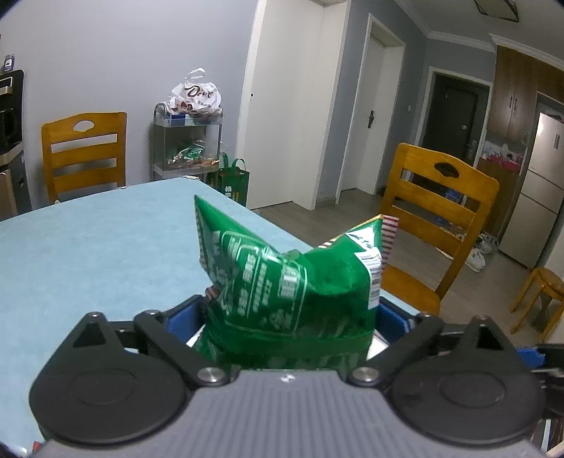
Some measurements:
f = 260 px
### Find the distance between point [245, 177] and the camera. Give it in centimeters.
Approximately 165.5 cm.

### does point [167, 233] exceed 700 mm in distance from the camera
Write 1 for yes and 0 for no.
0

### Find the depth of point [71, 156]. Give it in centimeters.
Roughly 84.6 cm from the viewpoint.

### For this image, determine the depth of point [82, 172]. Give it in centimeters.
Around 92.6 cm.

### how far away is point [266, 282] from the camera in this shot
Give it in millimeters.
The camera is 101 mm from point [266, 282].

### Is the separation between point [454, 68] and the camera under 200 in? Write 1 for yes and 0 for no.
1

